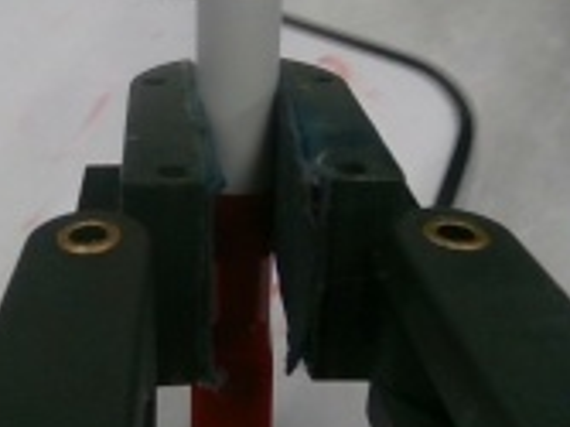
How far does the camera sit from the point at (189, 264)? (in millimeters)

about 80mm

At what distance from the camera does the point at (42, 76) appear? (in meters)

about 0.159m

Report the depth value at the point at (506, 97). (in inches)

about 6.9in

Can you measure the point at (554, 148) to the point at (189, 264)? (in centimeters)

about 11.3cm

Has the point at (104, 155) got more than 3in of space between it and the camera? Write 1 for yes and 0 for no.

1

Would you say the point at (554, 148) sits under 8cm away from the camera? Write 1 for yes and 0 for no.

0

